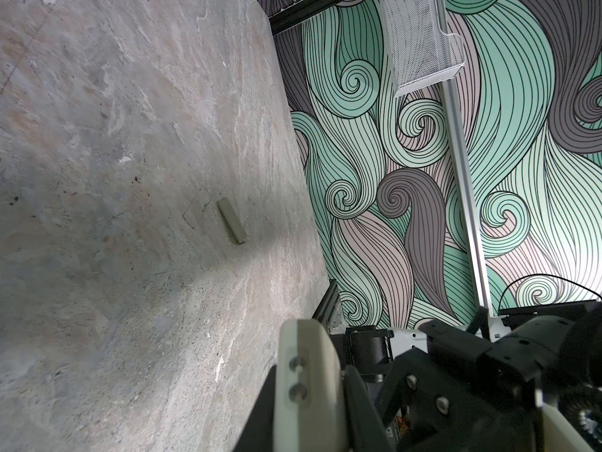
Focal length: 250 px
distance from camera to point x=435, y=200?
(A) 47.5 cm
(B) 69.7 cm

(B) 69.7 cm

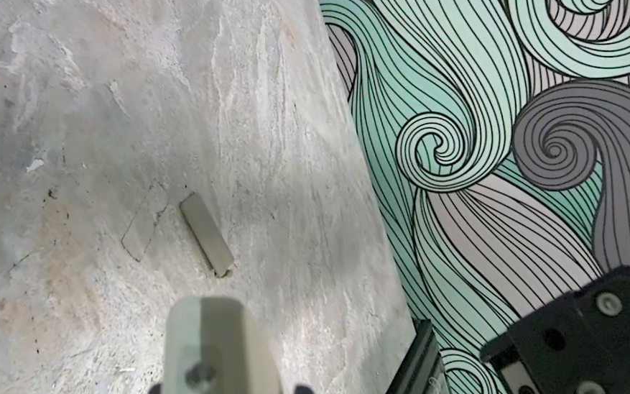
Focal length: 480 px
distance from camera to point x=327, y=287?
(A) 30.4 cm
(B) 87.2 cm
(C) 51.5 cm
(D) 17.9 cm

(C) 51.5 cm

